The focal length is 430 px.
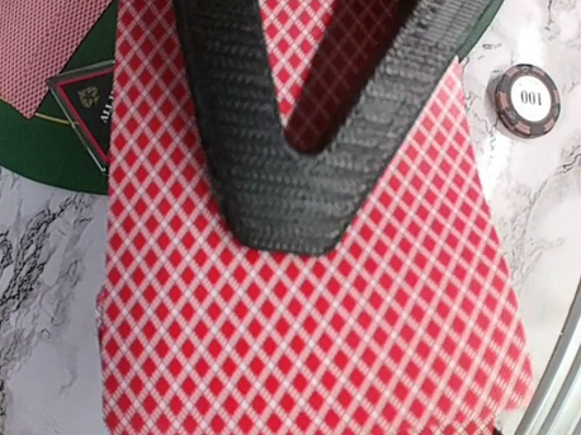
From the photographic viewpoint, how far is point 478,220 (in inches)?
2.54

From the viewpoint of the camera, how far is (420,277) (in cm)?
6.1

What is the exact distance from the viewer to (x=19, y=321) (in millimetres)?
219

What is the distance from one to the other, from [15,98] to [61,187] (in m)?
0.066

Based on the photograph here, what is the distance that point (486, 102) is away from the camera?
8.21 inches

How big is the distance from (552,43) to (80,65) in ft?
0.906

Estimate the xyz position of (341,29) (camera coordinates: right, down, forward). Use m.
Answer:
(0.008, -0.030, 0.063)

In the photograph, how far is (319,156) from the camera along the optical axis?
0.057m

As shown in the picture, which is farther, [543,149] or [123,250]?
[543,149]

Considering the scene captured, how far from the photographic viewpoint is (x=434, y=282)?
2.41 inches

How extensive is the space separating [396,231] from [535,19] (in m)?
0.226

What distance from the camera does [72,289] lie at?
8.56 inches

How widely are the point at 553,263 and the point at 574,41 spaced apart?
0.444 ft

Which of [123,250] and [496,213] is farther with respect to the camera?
[496,213]

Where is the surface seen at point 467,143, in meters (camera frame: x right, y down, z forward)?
(0.030, -0.012, 0.068)

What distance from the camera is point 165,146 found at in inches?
2.38

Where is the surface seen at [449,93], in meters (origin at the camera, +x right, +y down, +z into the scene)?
(0.028, -0.022, 0.069)

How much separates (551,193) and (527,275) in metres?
0.048

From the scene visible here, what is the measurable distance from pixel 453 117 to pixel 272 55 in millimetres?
32

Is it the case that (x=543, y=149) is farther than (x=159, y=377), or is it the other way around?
(x=543, y=149)

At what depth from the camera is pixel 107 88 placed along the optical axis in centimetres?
20.7
